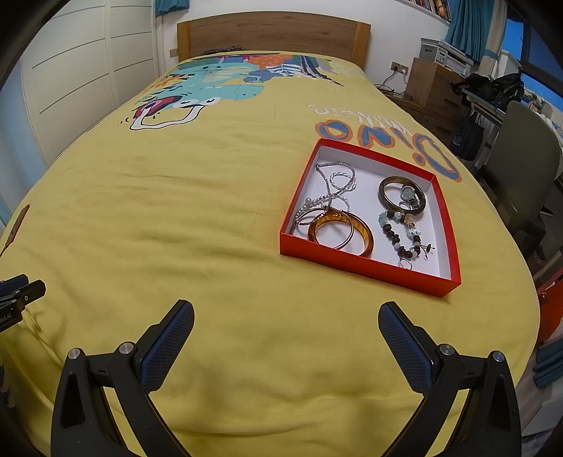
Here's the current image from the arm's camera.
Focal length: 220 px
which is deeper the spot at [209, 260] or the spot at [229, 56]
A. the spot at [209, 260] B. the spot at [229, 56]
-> B
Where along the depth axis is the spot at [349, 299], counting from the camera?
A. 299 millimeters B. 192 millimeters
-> B
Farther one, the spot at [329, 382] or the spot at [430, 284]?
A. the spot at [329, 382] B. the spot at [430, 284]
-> B
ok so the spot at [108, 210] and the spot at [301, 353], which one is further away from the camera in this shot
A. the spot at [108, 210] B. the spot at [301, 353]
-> A
